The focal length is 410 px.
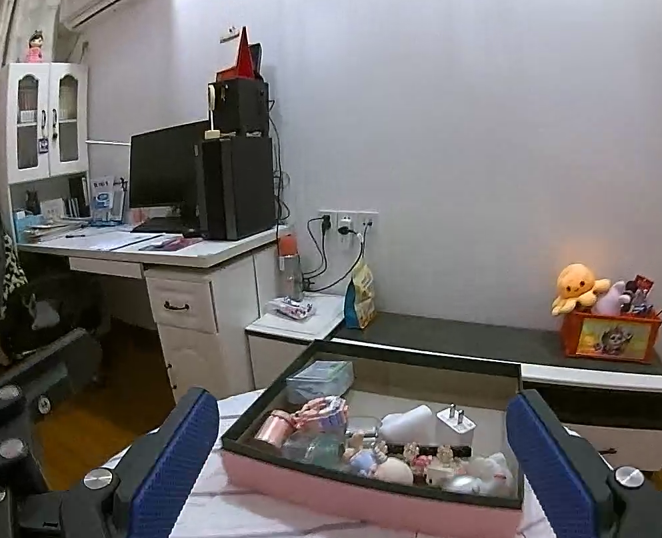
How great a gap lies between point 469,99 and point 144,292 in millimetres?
1915

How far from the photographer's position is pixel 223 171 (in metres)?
1.35

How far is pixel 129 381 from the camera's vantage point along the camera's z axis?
1.79 meters

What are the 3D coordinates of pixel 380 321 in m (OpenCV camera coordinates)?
(0.181, 0.194, 1.502)

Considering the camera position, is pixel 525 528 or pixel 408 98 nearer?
pixel 525 528

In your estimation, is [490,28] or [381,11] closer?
[490,28]

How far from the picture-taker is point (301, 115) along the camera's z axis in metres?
1.53

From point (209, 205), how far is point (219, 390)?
25.27 inches

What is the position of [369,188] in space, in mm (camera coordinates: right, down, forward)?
(138, -298, 1498)

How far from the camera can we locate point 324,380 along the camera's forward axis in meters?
0.47

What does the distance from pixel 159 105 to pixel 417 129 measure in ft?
4.24

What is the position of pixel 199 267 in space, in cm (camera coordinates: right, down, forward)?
(-40.7, -0.8, 123.1)

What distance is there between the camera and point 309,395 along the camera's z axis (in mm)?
458

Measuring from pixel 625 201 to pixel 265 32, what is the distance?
1.54m

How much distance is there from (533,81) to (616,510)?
1441 mm

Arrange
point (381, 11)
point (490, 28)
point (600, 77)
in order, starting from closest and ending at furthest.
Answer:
point (600, 77) → point (490, 28) → point (381, 11)

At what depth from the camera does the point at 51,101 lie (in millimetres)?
1824

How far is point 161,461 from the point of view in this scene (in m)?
0.08

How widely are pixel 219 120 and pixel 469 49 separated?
908 millimetres

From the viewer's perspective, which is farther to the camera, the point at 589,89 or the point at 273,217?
the point at 273,217

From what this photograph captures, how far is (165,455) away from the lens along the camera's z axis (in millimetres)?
86

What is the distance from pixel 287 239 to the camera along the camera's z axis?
1.57m

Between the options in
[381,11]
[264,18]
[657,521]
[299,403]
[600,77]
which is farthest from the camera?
[264,18]
